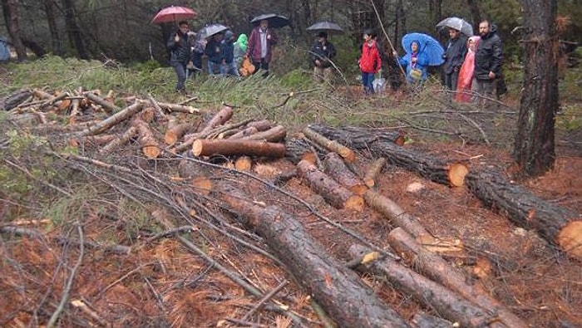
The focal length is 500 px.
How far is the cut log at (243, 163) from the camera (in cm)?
619.5
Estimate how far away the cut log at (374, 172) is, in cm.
580.5
